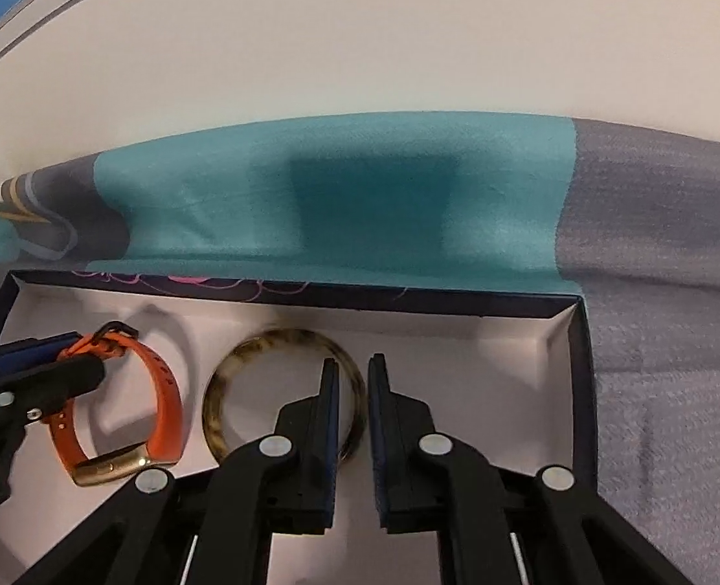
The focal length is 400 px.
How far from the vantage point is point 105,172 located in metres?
0.19

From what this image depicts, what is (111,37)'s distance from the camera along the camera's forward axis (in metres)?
0.13

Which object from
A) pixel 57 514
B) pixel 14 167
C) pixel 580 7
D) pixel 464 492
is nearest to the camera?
pixel 464 492

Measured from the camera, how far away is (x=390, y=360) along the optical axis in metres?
0.14

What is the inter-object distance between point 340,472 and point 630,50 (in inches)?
7.63

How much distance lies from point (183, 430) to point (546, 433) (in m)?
0.14

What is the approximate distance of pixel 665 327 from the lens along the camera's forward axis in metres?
0.13

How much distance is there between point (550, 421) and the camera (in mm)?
121

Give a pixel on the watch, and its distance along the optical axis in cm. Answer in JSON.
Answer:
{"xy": [168, 395], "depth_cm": 13.2}

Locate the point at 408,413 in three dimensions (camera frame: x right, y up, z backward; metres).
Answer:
(0.012, -0.030, -0.094)

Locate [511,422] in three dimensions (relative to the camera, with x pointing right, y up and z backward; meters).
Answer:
(0.052, -0.045, -0.124)

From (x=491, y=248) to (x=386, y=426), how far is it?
0.401ft

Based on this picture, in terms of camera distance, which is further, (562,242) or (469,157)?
(562,242)

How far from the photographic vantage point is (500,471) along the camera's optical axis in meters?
0.07

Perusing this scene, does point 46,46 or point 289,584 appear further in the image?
point 46,46

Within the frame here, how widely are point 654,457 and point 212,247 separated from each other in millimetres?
235

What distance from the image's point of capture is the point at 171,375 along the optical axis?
140 mm

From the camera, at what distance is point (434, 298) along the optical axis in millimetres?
124

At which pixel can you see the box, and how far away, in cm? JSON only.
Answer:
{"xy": [582, 374], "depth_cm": 10.4}
